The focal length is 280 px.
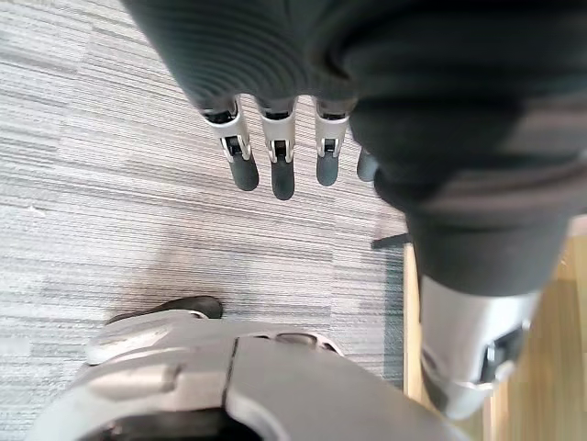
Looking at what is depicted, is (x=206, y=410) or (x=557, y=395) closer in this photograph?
(x=206, y=410)

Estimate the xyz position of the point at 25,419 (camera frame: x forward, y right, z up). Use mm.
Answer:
(405, -415, -287)

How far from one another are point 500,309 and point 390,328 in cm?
64.7

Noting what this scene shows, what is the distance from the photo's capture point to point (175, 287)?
1.653 feet

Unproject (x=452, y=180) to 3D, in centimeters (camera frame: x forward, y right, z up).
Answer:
(5.3, 2.9, 0.9)

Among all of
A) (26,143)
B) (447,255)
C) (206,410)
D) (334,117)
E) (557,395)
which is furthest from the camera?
(26,143)

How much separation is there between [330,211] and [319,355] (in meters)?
0.542

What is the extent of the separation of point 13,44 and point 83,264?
39.5 cm

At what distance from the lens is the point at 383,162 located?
2.38 inches

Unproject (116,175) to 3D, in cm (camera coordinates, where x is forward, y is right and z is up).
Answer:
(49.4, -32.9, 9.2)

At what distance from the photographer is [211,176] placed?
1.807ft

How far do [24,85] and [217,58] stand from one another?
62.3cm

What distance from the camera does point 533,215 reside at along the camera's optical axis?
0.051 metres

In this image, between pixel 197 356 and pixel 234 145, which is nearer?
pixel 197 356

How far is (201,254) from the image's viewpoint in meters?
0.527

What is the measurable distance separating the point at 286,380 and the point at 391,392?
3.1cm

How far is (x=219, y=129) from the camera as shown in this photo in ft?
0.417

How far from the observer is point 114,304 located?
468 mm

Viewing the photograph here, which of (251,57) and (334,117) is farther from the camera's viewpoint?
(334,117)

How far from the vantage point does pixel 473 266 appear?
5.9 cm

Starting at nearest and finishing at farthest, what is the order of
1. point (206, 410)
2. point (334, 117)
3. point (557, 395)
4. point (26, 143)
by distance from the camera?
point (206, 410) < point (334, 117) < point (557, 395) < point (26, 143)

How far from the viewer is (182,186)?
0.530m

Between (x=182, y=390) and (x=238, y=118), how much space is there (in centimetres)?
10.7
